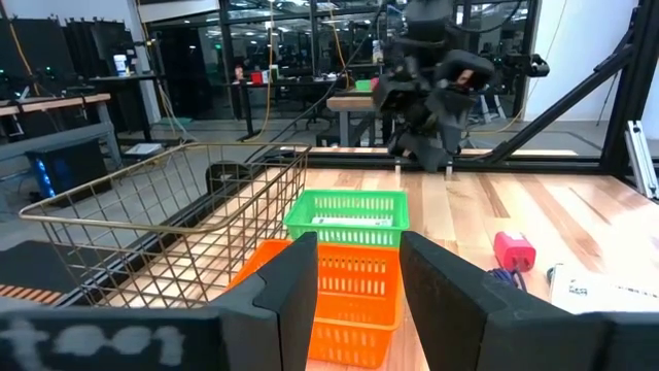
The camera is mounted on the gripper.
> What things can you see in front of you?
I can see an orange basket, a green basket, a wire basket, a pink object, a white object and a dark robot arm on or around a wooden table.
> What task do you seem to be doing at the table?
Handling or sorting baskets
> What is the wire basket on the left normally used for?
Holding or carrying items
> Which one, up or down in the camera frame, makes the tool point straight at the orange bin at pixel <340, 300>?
down
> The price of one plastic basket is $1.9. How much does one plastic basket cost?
One plastic basket costs $1.9.
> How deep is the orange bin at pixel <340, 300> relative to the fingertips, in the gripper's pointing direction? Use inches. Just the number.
7.7
